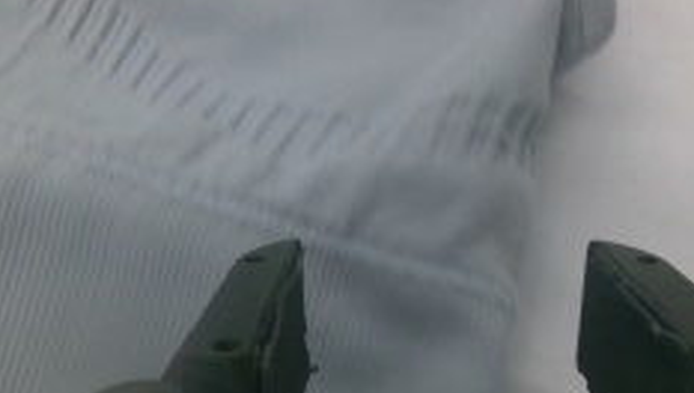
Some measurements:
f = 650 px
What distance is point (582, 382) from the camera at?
133 mm

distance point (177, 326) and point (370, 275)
36 mm

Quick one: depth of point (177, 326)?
118 mm

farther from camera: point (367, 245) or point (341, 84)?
point (341, 84)

